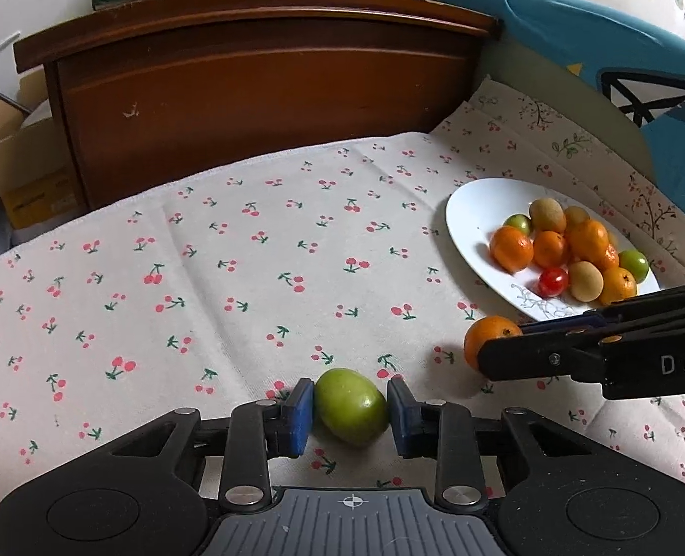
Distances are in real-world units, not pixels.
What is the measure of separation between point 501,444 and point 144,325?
0.598ft

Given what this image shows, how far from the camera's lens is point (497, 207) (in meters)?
0.298

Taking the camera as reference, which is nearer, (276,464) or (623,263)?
(276,464)

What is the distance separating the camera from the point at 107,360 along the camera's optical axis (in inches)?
6.49

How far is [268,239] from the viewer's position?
0.244 metres

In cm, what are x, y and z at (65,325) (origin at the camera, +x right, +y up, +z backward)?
(-16.5, -2.6, -17.5)

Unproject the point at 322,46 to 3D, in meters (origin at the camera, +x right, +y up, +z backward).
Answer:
(-0.020, 0.215, -0.297)

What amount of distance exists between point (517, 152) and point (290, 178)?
244mm

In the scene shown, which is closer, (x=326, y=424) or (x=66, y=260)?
(x=326, y=424)

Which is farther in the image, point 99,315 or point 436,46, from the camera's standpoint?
point 436,46

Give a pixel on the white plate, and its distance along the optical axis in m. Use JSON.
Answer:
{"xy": [478, 213], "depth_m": 0.284}

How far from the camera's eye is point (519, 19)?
1.004 feet

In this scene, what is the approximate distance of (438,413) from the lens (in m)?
0.102

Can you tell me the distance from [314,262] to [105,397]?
14.7 cm

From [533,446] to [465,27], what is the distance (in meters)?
0.409

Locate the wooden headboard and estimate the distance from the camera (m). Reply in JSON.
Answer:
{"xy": [264, 79], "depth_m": 0.296}

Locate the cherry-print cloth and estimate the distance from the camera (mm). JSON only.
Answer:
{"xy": [254, 263], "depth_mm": 226}

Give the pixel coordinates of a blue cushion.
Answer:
[652,79]

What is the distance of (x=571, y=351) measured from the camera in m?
0.113

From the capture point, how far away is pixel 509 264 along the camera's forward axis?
229mm

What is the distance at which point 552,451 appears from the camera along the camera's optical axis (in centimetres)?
7.4
